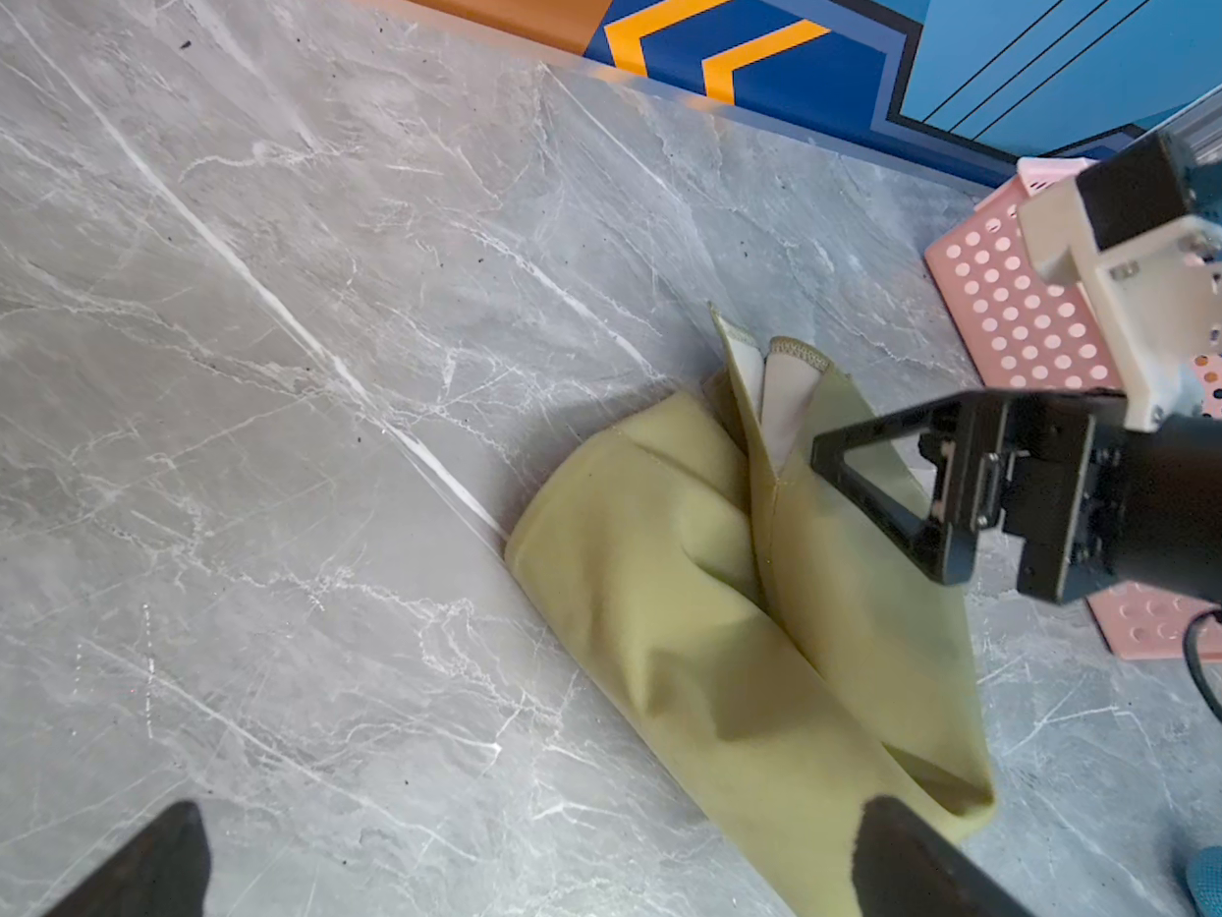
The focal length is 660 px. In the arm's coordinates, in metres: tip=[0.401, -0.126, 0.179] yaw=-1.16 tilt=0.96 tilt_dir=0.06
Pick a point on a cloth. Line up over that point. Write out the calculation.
Cloth: pixel (767, 637)
Going straight down, the gripper lands at: (337, 797)
Offset right in the picture: about 0.166 m
Offset up in the picture: about 0.054 m
Picture right, in the arm's axes = (cos(yaw), sin(yaw)) = (cos(-1.16), sin(-1.16)) = (0.399, -0.917)
Picture up, in the arm's axes = (-sin(yaw), cos(yaw)) = (0.917, 0.399)
Move = offset right * picture right + offset up * picture up = 0.166 * (0.399, -0.917) + 0.054 * (0.917, 0.399) = (0.116, -0.131) m
Target = tip + move = (0.401, -0.126) + (0.116, -0.131) = (0.517, -0.257) m
Distance to move = sqrt(0.116^2 + (-0.131)^2) = 0.175 m
Lined up already (within 0.02 m)? 0.175 >= 0.02, so no
